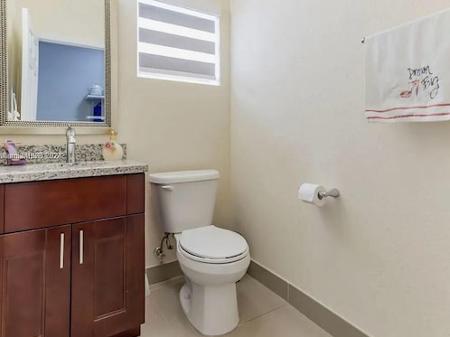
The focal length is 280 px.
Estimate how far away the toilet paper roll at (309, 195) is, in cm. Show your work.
Opposite edges: (298, 190), (325, 190)
True span ~ 13.5 cm
Span in pixels = 325 - 298 = 27 px
Distance = focal length * true span / span in pixels = 280 * 13.5 / 27 = 140.0 cm
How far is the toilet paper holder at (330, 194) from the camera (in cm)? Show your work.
Opposite edges: (317, 194), (340, 193)
True span ~ 11.5 cm
Span in pixels = sqrt((340 - 317)**2 + (194 - 193)**2) = 23 px
Distance = focal length * true span / span in pixels = 280 * 11.5 / 23 = 140.0 cm
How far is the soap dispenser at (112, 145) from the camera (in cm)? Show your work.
Opposite edges: (112, 129), (112, 161)
True span ~ 19.2 cm
Span in pixels = 161 - 129 = 32 px
Distance = focal length * true span / span in pixels = 280 * 19.2 / 32 = 168.0 cm
